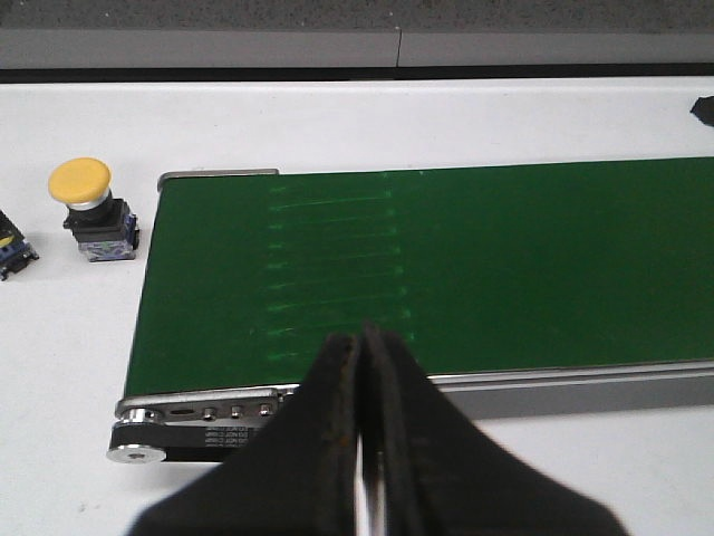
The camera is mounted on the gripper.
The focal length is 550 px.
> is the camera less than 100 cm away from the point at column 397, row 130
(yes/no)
Yes
